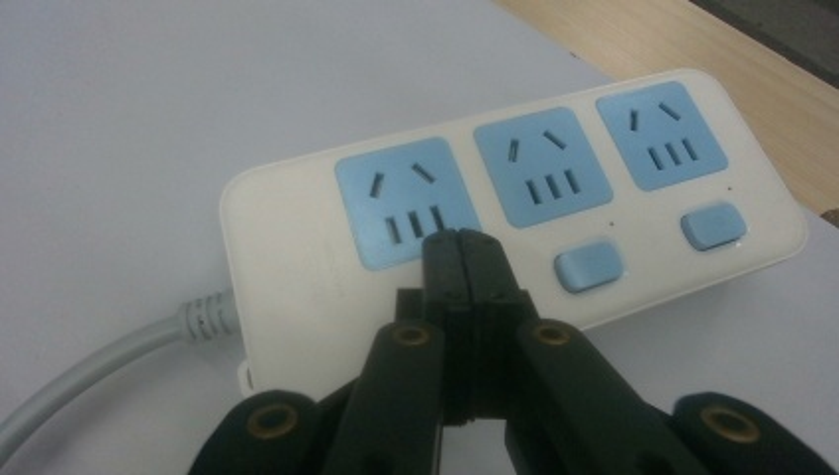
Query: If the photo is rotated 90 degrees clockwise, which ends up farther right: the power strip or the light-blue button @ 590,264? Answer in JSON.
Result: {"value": "the power strip"}
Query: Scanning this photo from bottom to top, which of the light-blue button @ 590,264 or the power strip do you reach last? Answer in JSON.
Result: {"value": "the power strip"}
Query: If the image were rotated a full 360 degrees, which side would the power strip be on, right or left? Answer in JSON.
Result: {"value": "right"}
